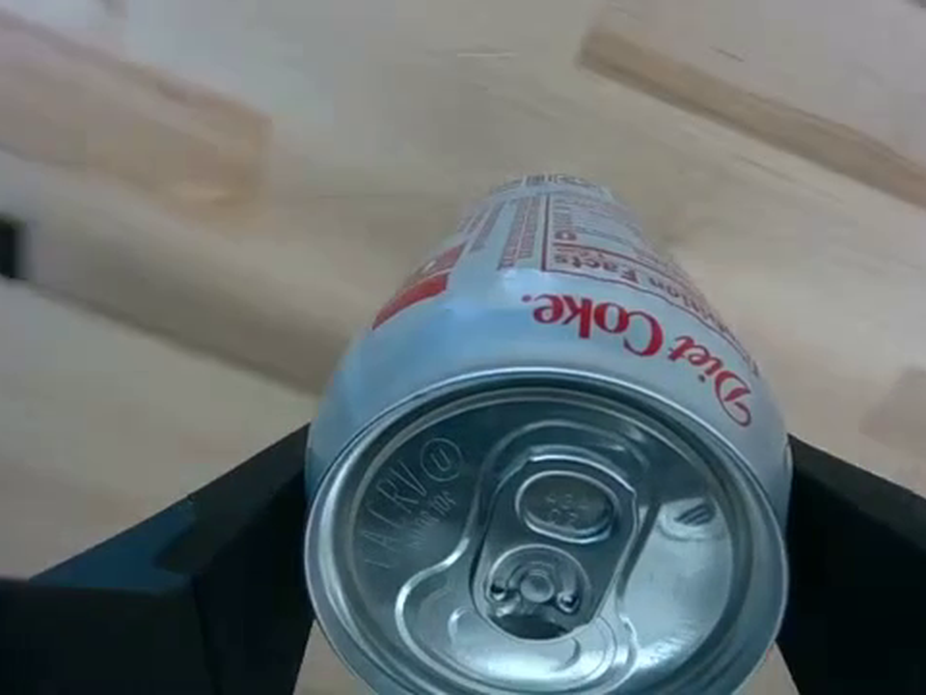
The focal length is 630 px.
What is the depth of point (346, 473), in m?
0.072
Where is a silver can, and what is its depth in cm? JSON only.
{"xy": [550, 470], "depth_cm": 7.1}
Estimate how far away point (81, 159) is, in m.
0.207
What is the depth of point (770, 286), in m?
0.197
